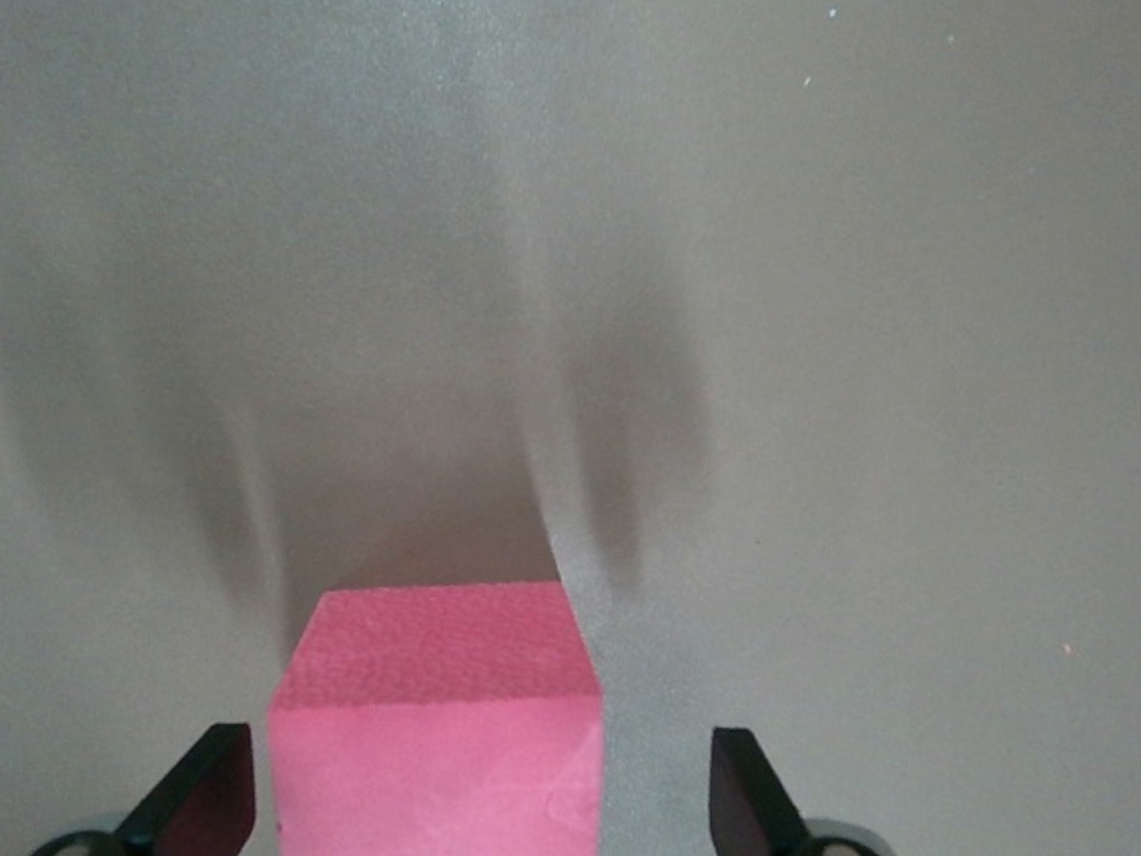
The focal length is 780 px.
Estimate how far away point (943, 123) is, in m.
0.179
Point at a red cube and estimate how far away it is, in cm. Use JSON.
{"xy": [434, 762], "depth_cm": 13.2}
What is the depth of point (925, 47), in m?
0.175
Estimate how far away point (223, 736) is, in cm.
14.2
